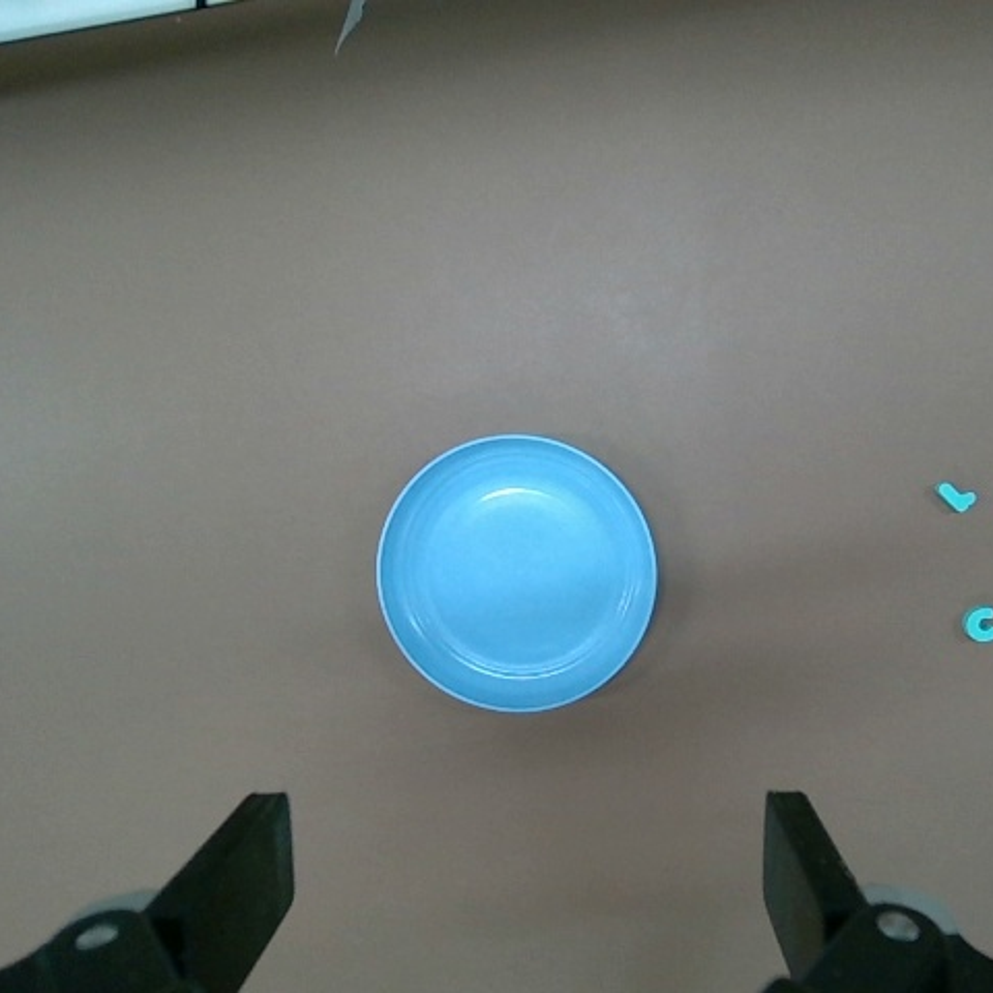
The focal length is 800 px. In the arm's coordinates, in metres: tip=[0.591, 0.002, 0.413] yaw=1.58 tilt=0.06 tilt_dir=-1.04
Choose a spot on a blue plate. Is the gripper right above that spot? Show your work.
Blue plate: pixel (518, 567)
Going straight down, the gripper lands at: (599, 523)
Gap right in the image ≈ -0.059 m
Gap up in the image ≈ -0.031 m
Image right, in the arm's axes = (cos(yaw), sin(yaw)) = (cos(1.58), sin(1.58)) = (-0.009, 1.000)
Image up, in the arm's axes = (-sin(yaw), cos(yaw)) = (-1.000, -0.009)
Move = gap right * image right + gap up * image up = -0.059 * (-0.009, 1.000) + (-0.031) * (-1.000, -0.009) = (0.032, -0.059) m
New position = tip + move = (0.591, 0.002) + (0.032, -0.059) = (0.623, -0.057) m
Length of the move = sqrt(0.032^2 + (-0.059)^2) = 0.067 m
Lined up (within 0.02 m)? 0.067 >= 0.02, so no
